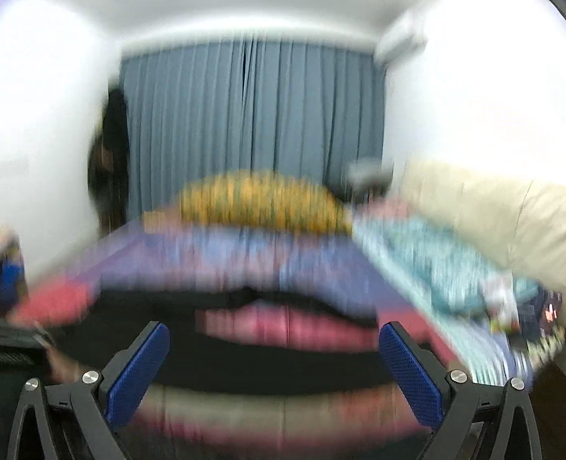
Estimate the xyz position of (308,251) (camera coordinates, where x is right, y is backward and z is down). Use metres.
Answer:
(0.114, -1.128, 0.098)

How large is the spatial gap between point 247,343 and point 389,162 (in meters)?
2.532

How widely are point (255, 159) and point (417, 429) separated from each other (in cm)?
262.0

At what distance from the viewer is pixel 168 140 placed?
2.477m

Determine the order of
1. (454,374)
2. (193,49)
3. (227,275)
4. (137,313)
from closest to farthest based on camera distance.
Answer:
(454,374) → (137,313) → (227,275) → (193,49)

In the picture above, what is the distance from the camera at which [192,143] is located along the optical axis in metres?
2.506

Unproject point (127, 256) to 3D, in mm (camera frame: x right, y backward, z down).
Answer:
(-637, -872, 96)

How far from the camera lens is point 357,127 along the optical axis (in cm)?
257.7

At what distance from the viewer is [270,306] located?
657 millimetres

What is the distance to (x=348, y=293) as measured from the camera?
2.521 feet

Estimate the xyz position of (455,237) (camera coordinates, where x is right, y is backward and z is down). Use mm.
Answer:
(912, -1087, 17)

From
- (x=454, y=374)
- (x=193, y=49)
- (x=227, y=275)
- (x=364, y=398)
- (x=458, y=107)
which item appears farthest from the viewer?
(x=193, y=49)

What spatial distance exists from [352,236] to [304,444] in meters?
1.173

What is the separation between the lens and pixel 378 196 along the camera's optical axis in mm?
2526

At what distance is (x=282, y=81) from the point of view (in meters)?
2.376

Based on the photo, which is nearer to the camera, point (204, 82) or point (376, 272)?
point (376, 272)

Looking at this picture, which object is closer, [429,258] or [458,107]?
[429,258]

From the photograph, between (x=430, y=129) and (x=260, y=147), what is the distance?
1.704 meters

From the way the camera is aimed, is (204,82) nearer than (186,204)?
No

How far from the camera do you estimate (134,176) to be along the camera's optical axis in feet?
8.419

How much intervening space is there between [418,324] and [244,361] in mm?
485

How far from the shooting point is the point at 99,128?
201.7cm

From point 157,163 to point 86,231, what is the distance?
113.3 cm
